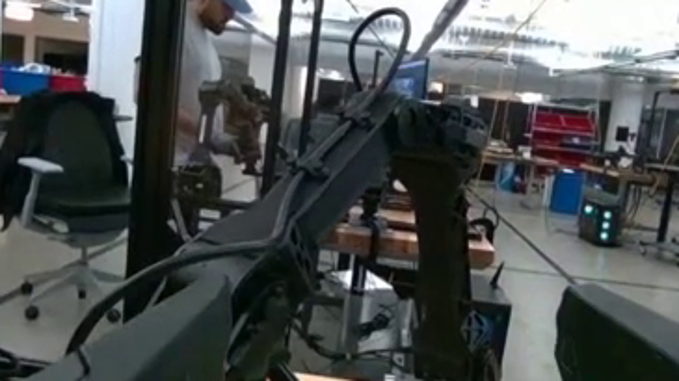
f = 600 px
### What's the camera's distance to the spot at pixel 205,270?
0.37 m

### From the camera, how far is the spot at pixel 505,30?
5.32 m

### Is the spot at pixel 566,138 farther from the camera than the spot at pixel 71,326?
yes

### Compute the depth of the spot at pixel 625,231 in camera coordinates.
5.74 m

### closer to camera: the spot at pixel 657,28 or the spot at pixel 307,277?
the spot at pixel 307,277

### Calculate the distance from the spot at pixel 205,270 to the spot at pixel 625,231.
6.08 m

### Not the pixel distance, the real one: how far is the spot at pixel 657,28 from the spot at pixel 307,277?
5.65 m

### The spot at pixel 71,326 from the spot at pixel 505,30, distance?
4.20 m

